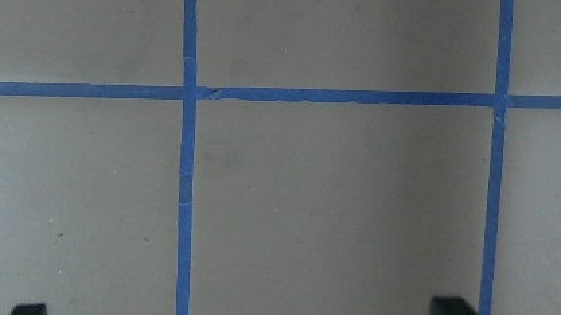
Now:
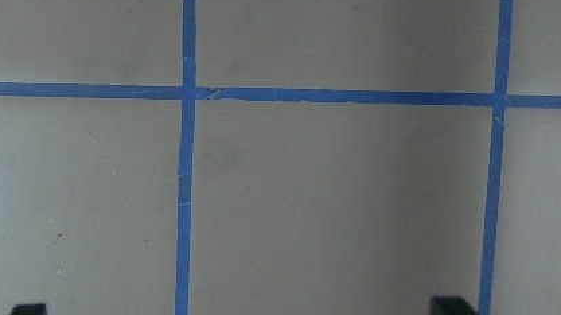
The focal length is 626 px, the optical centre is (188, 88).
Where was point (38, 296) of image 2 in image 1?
[39, 296]
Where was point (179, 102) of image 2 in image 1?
[180, 102]
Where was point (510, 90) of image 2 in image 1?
[511, 91]
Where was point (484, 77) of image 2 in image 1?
[485, 77]
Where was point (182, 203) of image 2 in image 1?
[183, 203]
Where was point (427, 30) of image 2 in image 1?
[428, 30]
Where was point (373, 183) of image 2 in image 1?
[374, 183]
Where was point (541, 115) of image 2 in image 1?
[542, 115]
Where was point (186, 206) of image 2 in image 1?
[187, 206]
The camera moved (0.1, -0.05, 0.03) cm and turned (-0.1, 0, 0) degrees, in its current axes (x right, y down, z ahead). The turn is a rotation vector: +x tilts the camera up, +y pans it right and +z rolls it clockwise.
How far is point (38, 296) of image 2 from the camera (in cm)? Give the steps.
In image 1: (39, 296)
Lens distortion: small
With the camera's turn undone = (39, 296) rotated by (0.1, 0, 0) degrees = (39, 295)
Shift in x = 39 − 38 = 1 px, too small to triangulate
Depth ≈ 47.7 cm
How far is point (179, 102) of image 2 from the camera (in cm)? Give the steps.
In image 1: (180, 102)
Lens distortion: small
With the camera's turn undone = (180, 102) rotated by (0.1, 0, 0) degrees = (180, 101)
Shift in x = 180 − 179 = 1 px, too small to triangulate
Depth ≈ 46.9 cm
